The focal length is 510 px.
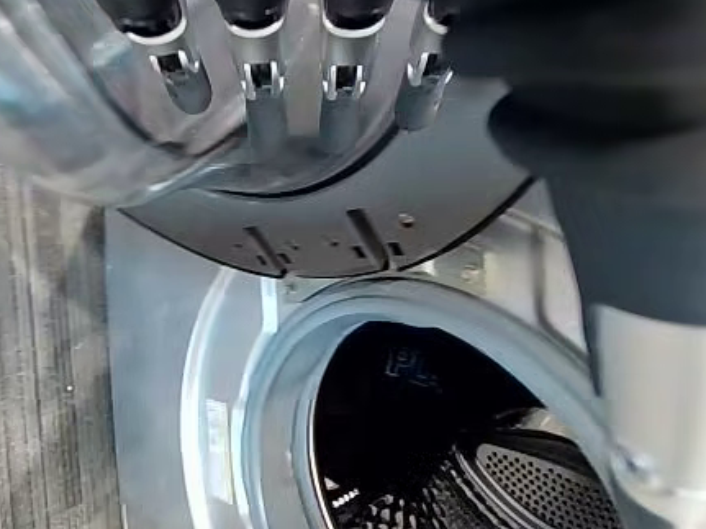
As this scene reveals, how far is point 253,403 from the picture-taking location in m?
0.457

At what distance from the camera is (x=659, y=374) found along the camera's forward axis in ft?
0.263

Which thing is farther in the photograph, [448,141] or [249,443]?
[249,443]

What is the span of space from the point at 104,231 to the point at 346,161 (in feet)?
1.396

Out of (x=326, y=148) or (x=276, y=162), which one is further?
(x=276, y=162)

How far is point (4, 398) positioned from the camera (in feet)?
1.667

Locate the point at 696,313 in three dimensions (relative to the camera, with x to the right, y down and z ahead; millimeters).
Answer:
(45, 6, 72)

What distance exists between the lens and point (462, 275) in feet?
1.032

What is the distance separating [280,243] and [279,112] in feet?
0.592

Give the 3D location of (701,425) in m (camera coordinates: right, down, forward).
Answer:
(0.052, 0.024, 0.081)

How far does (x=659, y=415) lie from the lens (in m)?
0.084

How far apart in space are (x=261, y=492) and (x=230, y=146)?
0.331 m

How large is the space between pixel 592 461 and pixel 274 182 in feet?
0.760

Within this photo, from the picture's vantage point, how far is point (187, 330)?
48.9cm

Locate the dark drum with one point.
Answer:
[467, 480]

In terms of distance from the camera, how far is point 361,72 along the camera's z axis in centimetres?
14.7

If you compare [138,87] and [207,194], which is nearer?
[138,87]

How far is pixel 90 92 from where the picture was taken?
0.772ft
